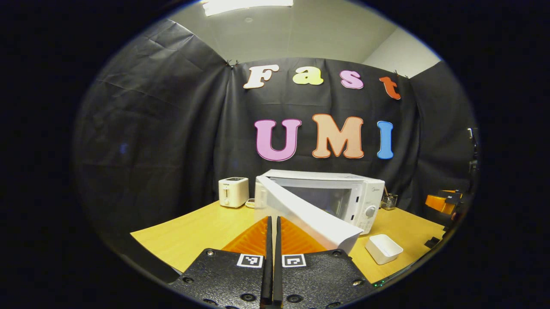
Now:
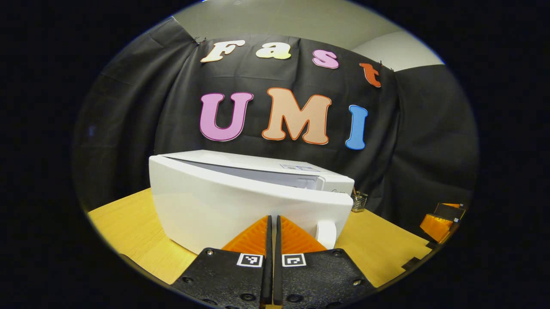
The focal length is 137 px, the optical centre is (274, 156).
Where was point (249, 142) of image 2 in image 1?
[301, 161]
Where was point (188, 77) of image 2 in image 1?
[235, 103]
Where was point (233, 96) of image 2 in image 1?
[284, 122]
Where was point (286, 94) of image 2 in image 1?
[327, 118]
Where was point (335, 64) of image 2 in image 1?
[360, 84]
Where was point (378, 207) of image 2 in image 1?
[408, 206]
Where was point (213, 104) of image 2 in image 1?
[267, 130]
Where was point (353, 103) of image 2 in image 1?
[380, 119]
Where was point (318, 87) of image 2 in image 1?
[351, 109]
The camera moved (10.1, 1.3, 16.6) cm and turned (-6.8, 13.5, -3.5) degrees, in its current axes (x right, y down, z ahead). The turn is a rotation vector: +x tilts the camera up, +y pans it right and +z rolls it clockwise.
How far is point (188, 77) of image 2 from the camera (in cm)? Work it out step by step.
In image 1: (235, 103)
Lens distortion: too large to triangulate
Depth ≈ 63.5 cm
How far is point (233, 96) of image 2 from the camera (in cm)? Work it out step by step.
In image 1: (284, 122)
Lens distortion: too large to triangulate
Depth ≈ 63.5 cm
